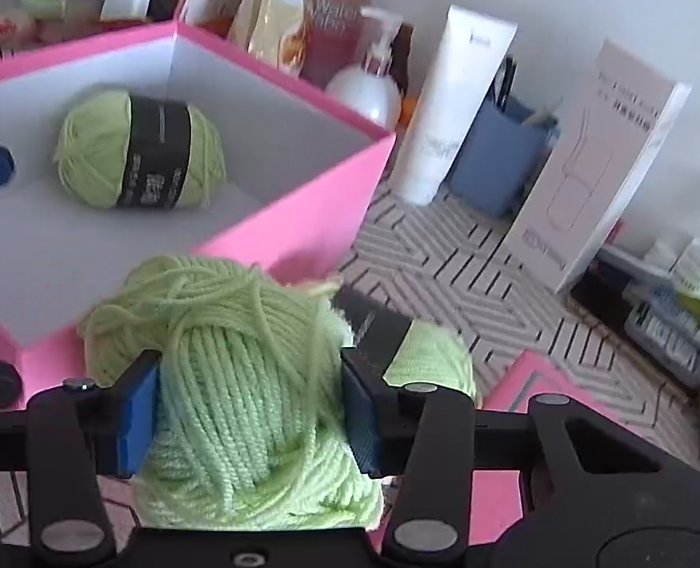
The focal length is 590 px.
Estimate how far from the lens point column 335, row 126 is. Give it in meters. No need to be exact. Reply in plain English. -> Seen from the camera, point column 335, row 126 lies at a depth of 0.40 m.
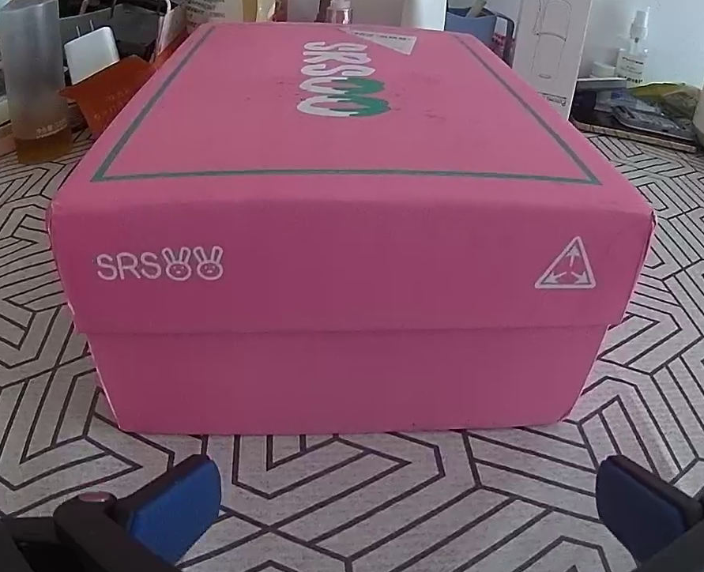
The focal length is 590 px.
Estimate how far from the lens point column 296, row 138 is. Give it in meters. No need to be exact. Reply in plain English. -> Seen from the camera, point column 296, row 138 lies at a depth of 0.21 m.
